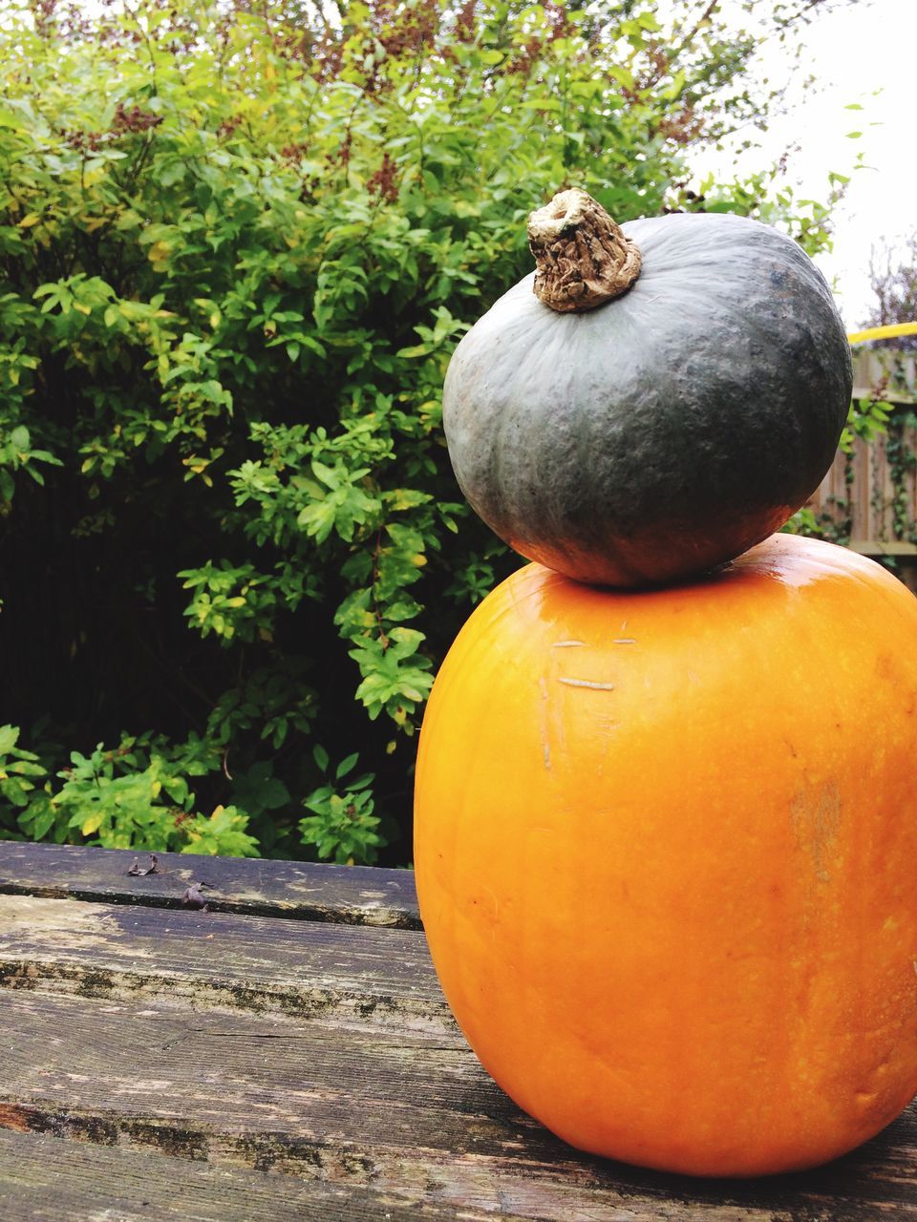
[request] Report the depth value at the pumpkin stem located at column 580, row 253.
[reply] 690 millimetres
[request] Tell me the width of the grey green squash in the real world.
[reply] 194 millimetres
[request] How much jaw opening does the pumpkin stem located at column 580, row 253 require?
[reply] 46 millimetres
[request] Estimate how far from the lens the grey green squash is.
[reply] 663 millimetres
